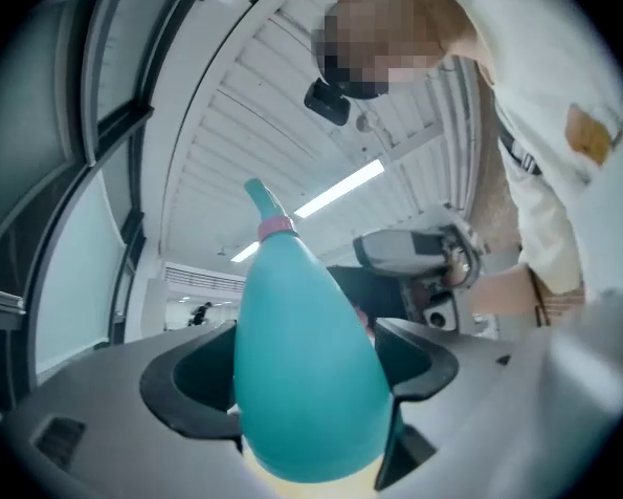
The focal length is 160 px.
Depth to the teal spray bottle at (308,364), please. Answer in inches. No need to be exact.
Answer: Its depth is about 2 in.
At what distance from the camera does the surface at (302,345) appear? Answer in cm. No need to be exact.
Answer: About 6 cm.
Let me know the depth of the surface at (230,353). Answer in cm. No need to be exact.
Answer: Close to 7 cm.
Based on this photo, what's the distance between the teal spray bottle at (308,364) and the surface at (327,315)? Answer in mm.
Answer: 22 mm or so.
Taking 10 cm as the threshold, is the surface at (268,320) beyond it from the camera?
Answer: nope
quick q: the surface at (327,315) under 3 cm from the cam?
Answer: nope
